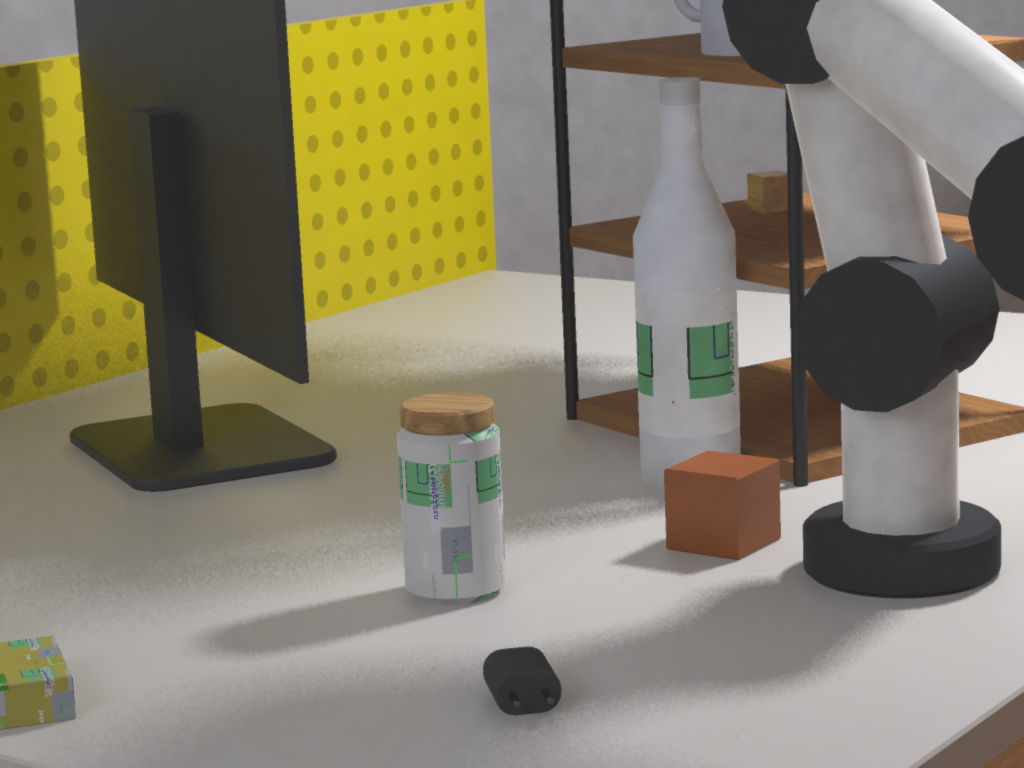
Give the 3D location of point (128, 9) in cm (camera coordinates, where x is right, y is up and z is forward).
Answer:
(-31.4, 30.7, 206.9)

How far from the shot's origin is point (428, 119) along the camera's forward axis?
8.888 feet

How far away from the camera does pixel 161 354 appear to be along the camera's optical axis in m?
2.022

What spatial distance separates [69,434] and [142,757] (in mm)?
760

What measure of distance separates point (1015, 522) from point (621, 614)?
32.8cm

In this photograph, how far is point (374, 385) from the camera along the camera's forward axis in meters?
2.274

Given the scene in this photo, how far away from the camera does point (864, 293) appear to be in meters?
1.574

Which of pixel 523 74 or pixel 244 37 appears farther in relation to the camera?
pixel 523 74

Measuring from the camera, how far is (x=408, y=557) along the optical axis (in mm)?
1636

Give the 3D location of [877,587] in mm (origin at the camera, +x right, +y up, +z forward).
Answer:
(232, -129, 1601)

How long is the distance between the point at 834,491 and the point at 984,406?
0.759 ft

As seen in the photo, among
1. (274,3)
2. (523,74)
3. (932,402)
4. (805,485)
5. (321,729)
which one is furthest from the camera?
(523,74)

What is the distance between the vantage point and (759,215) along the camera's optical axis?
209.5cm

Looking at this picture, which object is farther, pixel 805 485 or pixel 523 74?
pixel 523 74

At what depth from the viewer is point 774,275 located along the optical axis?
186.5 cm

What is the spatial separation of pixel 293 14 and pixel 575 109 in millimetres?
503

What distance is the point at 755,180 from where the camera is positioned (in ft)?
6.931
